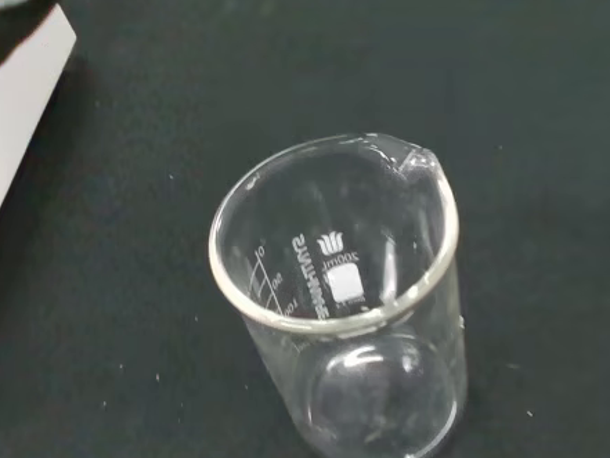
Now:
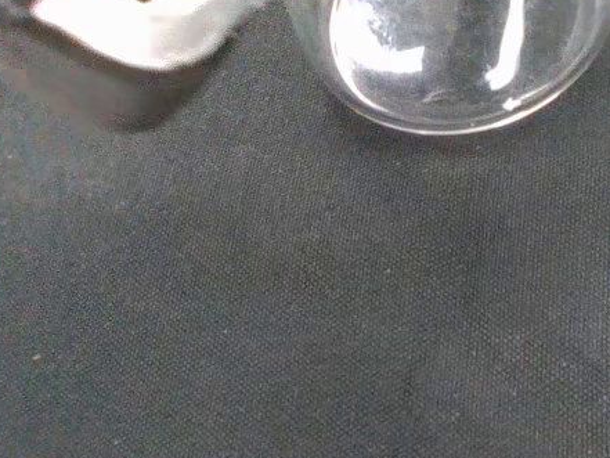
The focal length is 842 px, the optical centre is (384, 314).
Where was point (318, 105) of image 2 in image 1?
[302, 453]
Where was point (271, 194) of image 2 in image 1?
out of view
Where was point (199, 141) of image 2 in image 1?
out of view
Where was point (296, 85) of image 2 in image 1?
[289, 440]
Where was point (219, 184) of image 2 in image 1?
out of view
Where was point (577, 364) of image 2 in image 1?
out of view
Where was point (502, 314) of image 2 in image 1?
out of view
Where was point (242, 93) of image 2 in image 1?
[258, 445]
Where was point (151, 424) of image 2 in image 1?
out of view
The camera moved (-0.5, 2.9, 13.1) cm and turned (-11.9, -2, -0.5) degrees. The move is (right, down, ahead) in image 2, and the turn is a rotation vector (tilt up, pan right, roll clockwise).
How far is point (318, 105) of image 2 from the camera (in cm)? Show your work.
In image 1: (302, 453)
Lens distortion: small
Without the rotation = (302, 453) rotated by (11.9, 2, 0.5) degrees = (332, 276)
Shift in y = 276 - 105 = 171 px
Pixels from centre = 276 - 314 = -38 px
Depth = (focal length * move down - pixels from centre * move ahead) / shift = (842 * 2.9 - (-38) * 13.1) / 171 = (2441.8 - (-497.8)) / 171 = 2939.6 / 171 = 17.2 cm
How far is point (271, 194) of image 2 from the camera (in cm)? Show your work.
In image 1: out of view, so can't triangulate
Depth by eye: about 16.3 cm
